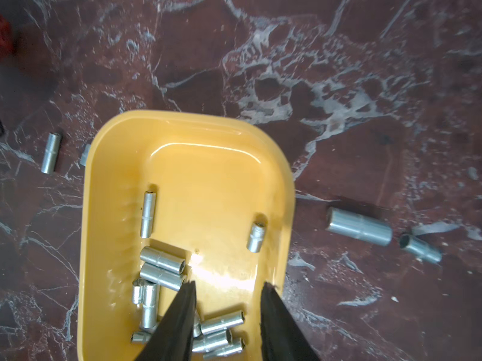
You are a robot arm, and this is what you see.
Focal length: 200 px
Prompt: If the short socket at <257, 229> were pushed straight toward the longer silver socket at <355, 226>, which way would it move from the camera's view, left or right? Return JSON.
Response: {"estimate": "right"}

Prompt: If the longer silver socket at <355, 226> were pushed to the left in the image, would it end up nearer the photo's centre? Return JSON.
Response: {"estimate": "yes"}

